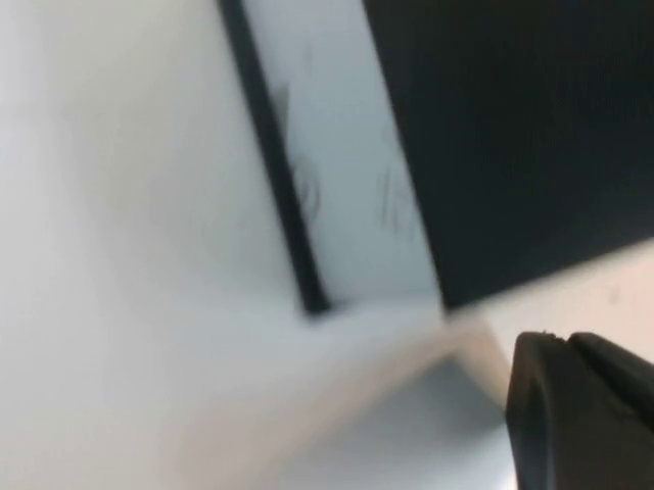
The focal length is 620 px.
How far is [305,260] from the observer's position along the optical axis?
10.5cm

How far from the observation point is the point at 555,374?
3.54 inches

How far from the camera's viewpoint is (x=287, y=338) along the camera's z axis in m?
0.102

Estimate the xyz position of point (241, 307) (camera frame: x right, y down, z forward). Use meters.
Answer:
(-0.013, 0.008, 0.098)

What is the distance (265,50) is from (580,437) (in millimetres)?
68

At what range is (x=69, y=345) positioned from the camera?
0.283 ft

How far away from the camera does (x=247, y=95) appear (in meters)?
0.102

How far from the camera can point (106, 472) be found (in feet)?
0.286

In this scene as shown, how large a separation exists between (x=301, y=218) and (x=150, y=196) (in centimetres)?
2.5

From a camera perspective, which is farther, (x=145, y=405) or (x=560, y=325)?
(x=560, y=325)

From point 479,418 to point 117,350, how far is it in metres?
0.070

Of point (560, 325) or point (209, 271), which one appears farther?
point (560, 325)

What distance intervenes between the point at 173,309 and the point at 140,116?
29 millimetres

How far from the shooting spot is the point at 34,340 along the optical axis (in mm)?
84

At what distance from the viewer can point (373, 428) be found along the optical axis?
0.108m

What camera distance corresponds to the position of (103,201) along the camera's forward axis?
8.9cm

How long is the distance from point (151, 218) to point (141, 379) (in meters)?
0.024

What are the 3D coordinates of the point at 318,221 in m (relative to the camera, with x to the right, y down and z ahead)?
(-0.001, -0.006, 0.099)

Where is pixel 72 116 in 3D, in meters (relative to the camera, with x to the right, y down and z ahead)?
(-0.036, -0.020, 0.088)
